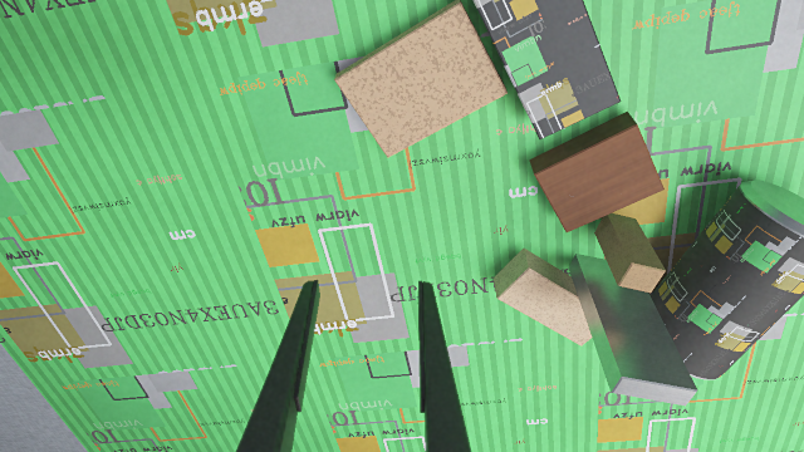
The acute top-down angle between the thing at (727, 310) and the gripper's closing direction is 71 degrees.
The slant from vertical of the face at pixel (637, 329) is 0 degrees.
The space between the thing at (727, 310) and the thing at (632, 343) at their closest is 0.8 centimetres.
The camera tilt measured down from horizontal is 56 degrees.
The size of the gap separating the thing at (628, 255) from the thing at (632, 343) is 1.9 centimetres.
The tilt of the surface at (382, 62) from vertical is 90 degrees.
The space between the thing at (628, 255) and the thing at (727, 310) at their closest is 2.9 centimetres.
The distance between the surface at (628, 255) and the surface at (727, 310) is 7.0 centimetres.
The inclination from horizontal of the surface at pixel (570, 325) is 0 degrees.
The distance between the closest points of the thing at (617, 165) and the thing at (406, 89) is 5.1 centimetres.
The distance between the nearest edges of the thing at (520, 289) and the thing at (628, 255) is 3.7 centimetres.
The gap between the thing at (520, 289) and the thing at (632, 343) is 0.4 centimetres.
